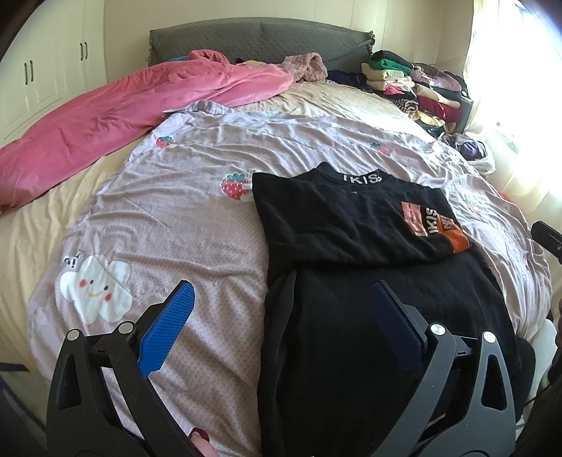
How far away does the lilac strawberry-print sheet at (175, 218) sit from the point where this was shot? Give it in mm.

290 mm or so.

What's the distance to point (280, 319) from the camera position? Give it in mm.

About 181 mm.

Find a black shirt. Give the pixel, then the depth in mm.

(334, 218), 283 mm

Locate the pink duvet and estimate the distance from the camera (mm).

(123, 116), 511 mm

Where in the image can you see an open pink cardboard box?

I can't spot any open pink cardboard box.

